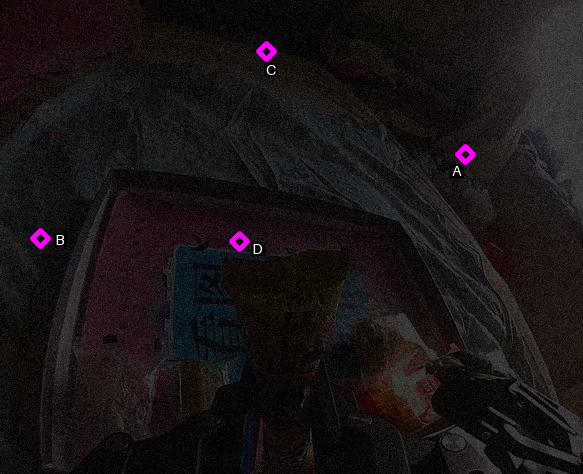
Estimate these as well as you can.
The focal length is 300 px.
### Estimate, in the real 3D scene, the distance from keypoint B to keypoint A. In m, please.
1.86m

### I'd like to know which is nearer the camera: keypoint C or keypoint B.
keypoint B

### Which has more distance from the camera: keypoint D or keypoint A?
keypoint A

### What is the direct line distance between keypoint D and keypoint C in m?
1.47m

